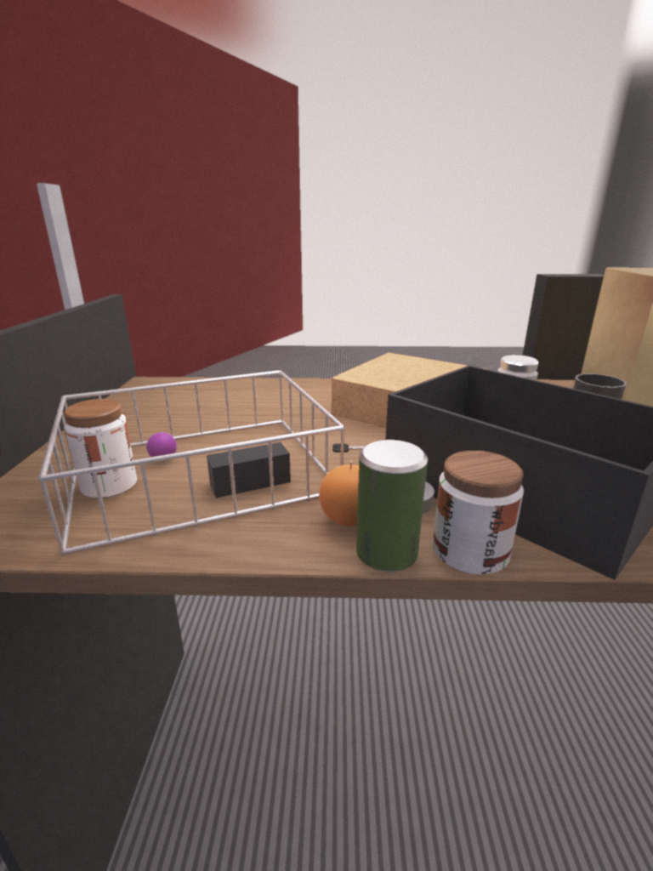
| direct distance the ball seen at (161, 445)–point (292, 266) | 506 centimetres |
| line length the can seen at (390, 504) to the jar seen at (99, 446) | 37 centimetres |
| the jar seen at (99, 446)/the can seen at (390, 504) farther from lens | the jar |
